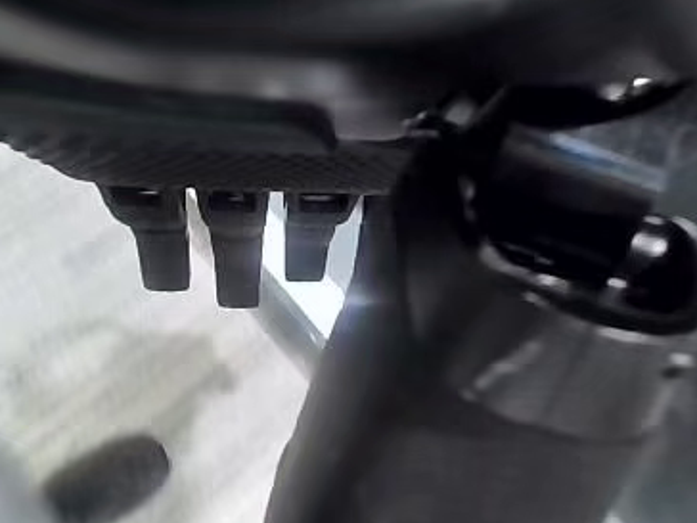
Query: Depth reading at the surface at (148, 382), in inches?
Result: Approximately 22.3 in.
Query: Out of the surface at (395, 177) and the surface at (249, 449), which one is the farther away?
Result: The surface at (249, 449).
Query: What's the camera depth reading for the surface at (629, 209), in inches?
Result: Approximately 2.5 in.
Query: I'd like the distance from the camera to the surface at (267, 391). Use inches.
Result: Approximately 24.0 in.
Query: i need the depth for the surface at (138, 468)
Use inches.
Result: Approximately 21.4 in.
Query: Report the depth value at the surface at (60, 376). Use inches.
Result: Approximately 21.3 in.
